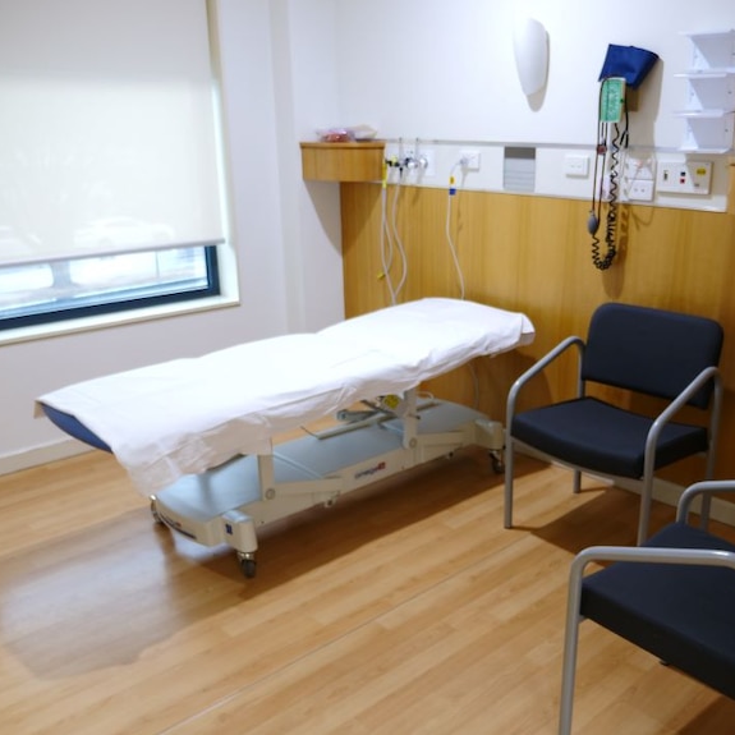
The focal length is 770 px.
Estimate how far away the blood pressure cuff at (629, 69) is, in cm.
290.6
